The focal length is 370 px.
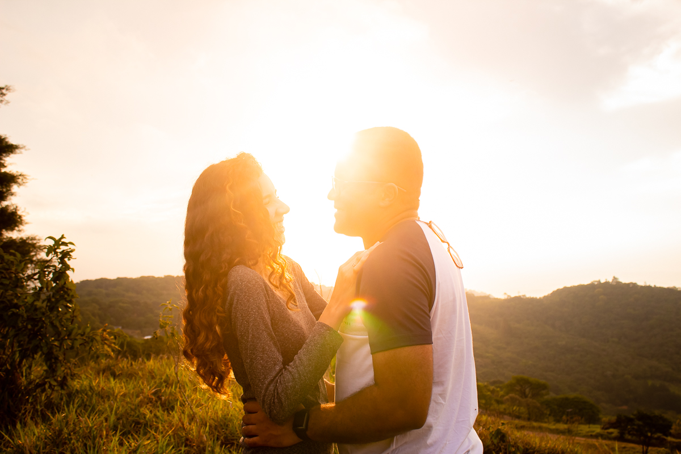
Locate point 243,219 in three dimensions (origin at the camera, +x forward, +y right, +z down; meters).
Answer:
(2.40, -0.63, -0.05)

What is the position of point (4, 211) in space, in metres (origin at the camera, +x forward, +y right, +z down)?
(24.12, -21.82, -1.01)

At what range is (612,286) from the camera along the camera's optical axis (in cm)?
6725

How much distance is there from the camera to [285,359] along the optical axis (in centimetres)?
211

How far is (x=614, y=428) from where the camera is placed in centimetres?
2417

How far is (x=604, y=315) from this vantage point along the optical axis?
203 ft

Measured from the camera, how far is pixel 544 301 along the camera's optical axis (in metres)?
67.4

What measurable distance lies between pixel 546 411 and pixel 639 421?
9.93 metres

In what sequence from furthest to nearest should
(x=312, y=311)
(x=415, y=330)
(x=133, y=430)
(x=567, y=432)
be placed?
(x=567, y=432) > (x=133, y=430) > (x=312, y=311) > (x=415, y=330)

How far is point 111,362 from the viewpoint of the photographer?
7617mm

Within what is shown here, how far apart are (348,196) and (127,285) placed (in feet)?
122

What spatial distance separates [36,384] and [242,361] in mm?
5041

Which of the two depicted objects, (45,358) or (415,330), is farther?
(45,358)

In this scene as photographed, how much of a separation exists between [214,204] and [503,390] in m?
38.3

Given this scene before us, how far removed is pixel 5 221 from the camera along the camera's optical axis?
80.0 feet

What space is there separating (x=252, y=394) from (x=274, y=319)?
442 millimetres

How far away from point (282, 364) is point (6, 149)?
105 feet

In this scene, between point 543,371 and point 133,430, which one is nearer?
point 133,430

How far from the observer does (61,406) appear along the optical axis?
17.2 feet

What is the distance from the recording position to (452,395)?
5.89ft

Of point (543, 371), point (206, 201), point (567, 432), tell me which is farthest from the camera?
point (543, 371)

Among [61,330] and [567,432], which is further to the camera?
[567,432]

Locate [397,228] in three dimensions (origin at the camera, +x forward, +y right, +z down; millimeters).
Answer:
(2002, 307, 8)
